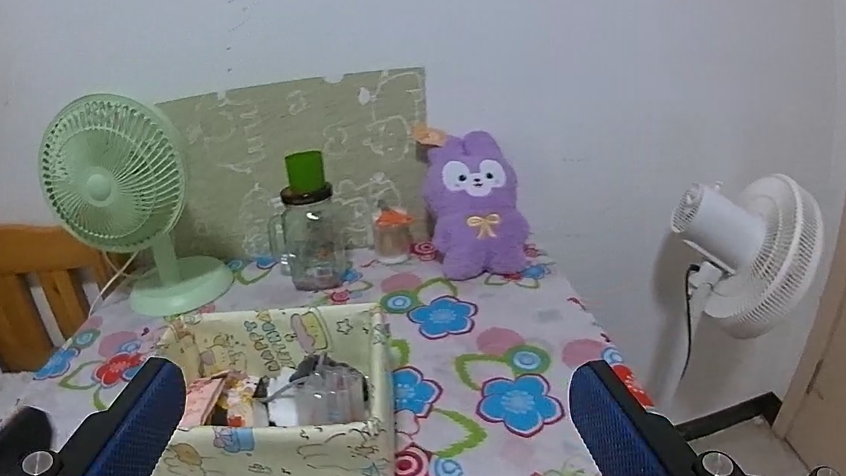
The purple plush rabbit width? Around 13.4 cm.
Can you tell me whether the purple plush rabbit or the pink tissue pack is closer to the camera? The pink tissue pack.
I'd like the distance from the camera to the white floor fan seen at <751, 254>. Around 56.9 cm.
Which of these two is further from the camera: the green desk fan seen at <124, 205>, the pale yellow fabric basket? The green desk fan.
